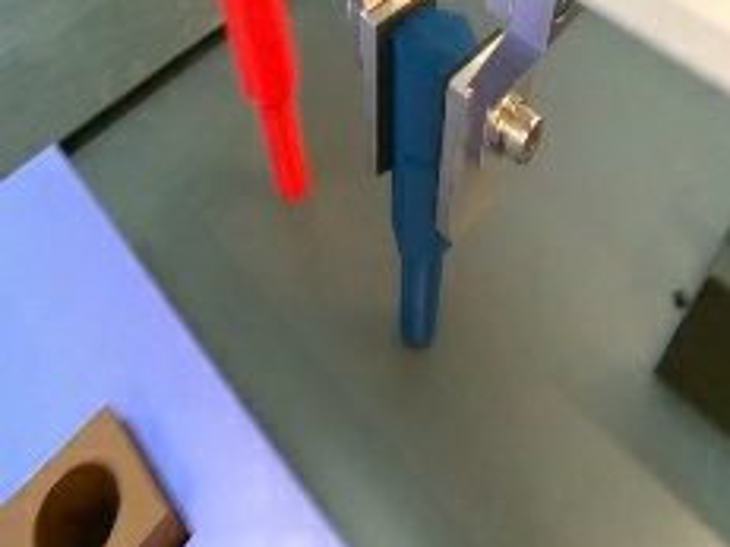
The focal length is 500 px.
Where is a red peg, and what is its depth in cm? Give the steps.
Position in the image: (260, 45)
Opposite edges: (232, 49), (291, 38)
Size in pixels = sqrt((291 - 232)^2 + (49 - 38)^2) = 60 px
Real size ≈ 2.3 cm
Distance from the camera = focal length * real size / size in pixels = 500 * 2.3 / 60 = 19.2 cm
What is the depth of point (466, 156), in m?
0.125
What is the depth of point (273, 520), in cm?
11.8
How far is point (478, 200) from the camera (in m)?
0.144
